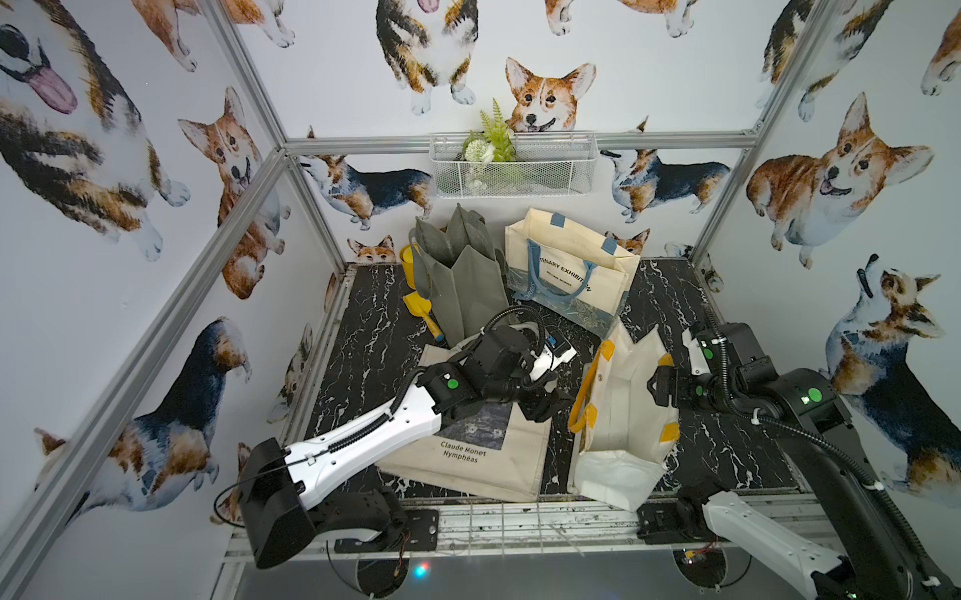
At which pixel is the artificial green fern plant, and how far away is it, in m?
(493, 144), 0.834 m
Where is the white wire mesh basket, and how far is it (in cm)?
(544, 164), 86.0 cm
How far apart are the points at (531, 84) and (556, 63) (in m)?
0.068
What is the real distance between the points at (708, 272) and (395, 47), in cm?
109.7
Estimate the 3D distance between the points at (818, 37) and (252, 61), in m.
1.190
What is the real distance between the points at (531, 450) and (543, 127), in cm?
77.5
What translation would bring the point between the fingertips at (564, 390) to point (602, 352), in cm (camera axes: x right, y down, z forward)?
8.8, -6.0, 6.5
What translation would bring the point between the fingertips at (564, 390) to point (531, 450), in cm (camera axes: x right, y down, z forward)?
-5.3, 16.8, 13.3
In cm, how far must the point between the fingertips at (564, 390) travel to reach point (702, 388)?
23.3
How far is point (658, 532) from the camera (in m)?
0.742
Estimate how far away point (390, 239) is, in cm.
120.3
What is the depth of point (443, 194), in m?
0.927
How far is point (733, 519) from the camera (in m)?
0.594
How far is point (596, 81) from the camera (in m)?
0.859
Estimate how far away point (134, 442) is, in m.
0.551
